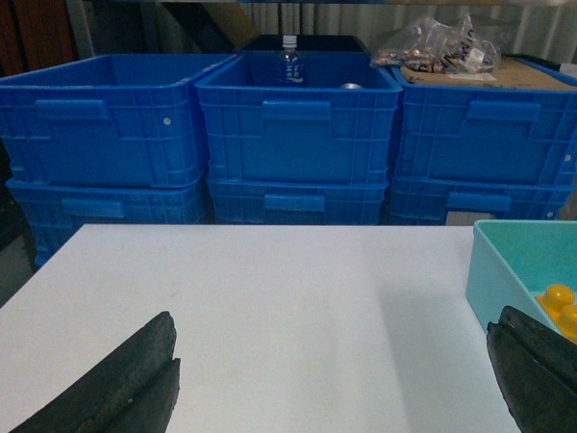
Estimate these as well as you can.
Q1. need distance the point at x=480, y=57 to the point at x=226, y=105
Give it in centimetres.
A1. 53.3

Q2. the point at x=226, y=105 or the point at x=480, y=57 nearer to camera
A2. point at x=226, y=105

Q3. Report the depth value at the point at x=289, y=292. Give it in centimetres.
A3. 49.2

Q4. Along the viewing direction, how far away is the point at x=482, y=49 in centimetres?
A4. 79.1

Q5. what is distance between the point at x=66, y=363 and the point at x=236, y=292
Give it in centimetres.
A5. 19.5

